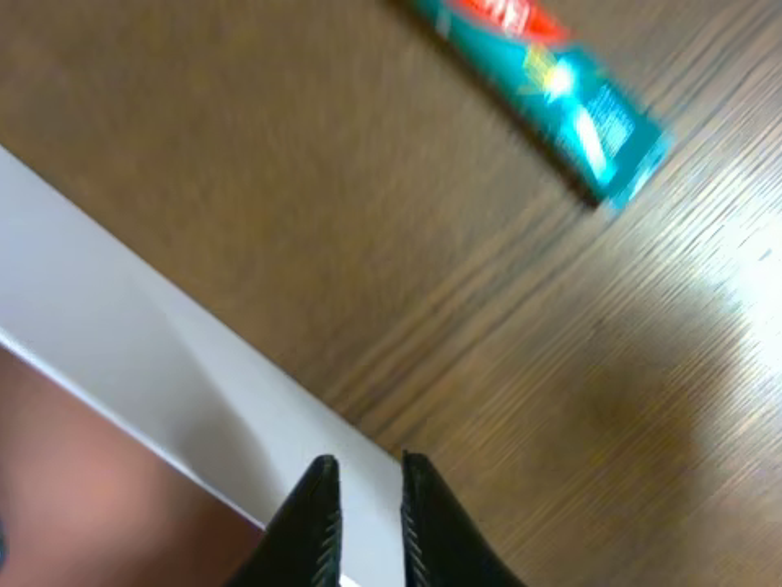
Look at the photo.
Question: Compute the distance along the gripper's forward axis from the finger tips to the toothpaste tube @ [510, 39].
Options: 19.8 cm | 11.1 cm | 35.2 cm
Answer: 11.1 cm

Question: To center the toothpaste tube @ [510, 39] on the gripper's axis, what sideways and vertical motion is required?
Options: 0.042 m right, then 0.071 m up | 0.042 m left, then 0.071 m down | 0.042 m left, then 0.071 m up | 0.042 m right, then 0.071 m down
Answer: 0.042 m right, then 0.071 m up

